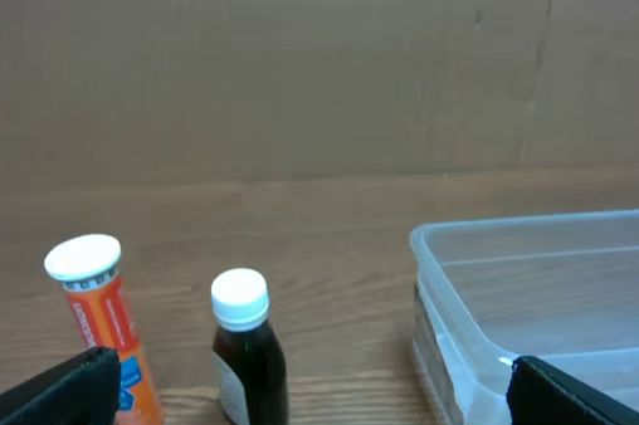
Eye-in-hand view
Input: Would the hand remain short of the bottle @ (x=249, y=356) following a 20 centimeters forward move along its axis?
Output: no
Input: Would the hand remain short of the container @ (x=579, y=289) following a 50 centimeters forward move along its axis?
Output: no
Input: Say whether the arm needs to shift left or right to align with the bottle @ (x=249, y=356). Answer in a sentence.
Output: With the gripper as reference, the bottle @ (x=249, y=356) sits to the left.
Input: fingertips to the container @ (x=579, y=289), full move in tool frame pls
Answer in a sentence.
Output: Measured from the fingertips in gripper coordinates, the container @ (x=579, y=289) lies 22.1 centimeters right, 12.3 centimeters down and 21.0 centimeters forward.
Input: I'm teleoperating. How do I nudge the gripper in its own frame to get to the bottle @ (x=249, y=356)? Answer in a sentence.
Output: The TCP reaches the bottle @ (x=249, y=356) after a tool-frame translation of 3.4 centimeters left, 8.7 centimeters down and 9.6 centimeters forward.
